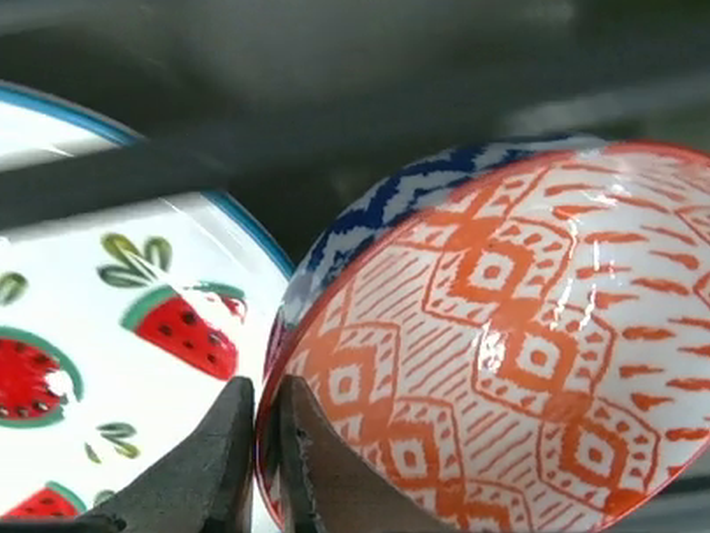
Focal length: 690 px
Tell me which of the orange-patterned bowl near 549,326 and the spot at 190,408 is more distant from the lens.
The spot at 190,408, it's more distant.
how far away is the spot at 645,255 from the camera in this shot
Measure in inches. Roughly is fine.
Roughly 6 inches from the viewpoint.
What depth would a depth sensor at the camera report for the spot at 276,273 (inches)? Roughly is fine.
Roughly 7 inches from the viewpoint.
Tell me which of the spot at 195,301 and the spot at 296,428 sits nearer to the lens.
The spot at 296,428, I think.
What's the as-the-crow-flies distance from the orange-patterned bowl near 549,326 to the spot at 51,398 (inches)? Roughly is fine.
About 6 inches apart.
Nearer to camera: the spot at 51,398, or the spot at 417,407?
The spot at 417,407 is nearer the lens.
